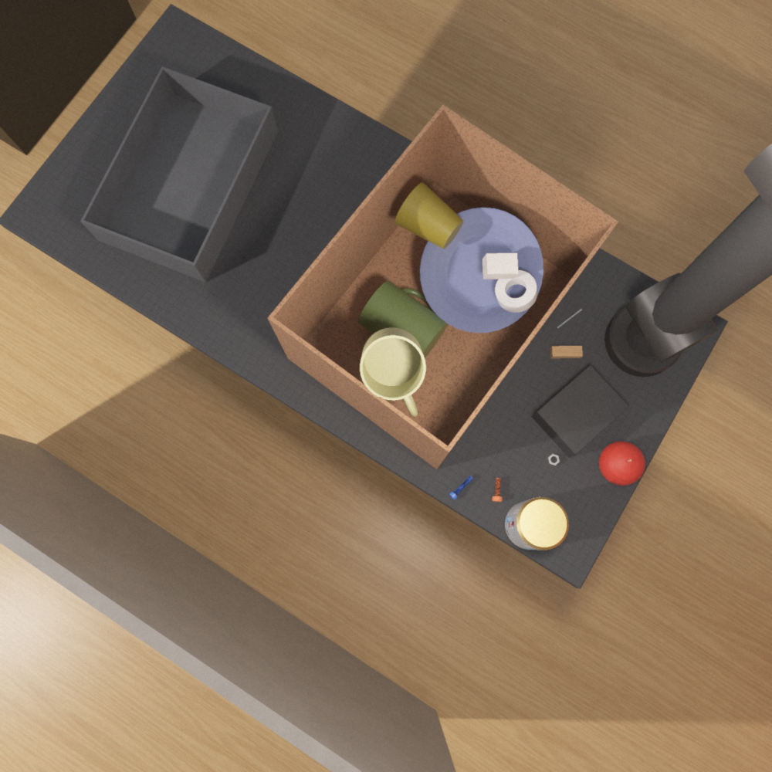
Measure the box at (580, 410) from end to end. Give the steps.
True size ≈ 12.2 cm
Edge pixels: (550, 438), (609, 385)
Size in the image = √((609 - 550)² + (438 - 385)²) = 79 px
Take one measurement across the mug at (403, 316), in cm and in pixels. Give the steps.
True size ≈ 12.2 cm
Edge pixels: (370, 299), (441, 335)
Size in the image = √((441 - 370)² + (335 - 299)²) = 80 px
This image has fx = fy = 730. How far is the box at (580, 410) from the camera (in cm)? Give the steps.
Depth = focal length · true size / size in the image = 730 · 12.2 / 79 = 112.7 cm
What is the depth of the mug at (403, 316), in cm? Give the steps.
Depth = focal length · true size / size in the image = 730 · 12.2 / 80 = 111.3 cm
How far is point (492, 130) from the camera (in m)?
1.994
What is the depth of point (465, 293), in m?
1.143
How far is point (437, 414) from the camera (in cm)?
117.6
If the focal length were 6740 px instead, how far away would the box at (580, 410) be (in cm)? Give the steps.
Depth = focal length · true size / size in the image = 6740 · 12.2 / 79 = 1040.9 cm
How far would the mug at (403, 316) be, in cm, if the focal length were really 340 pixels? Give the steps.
Depth = focal length · true size / size in the image = 340 · 12.2 / 80 = 51.9 cm
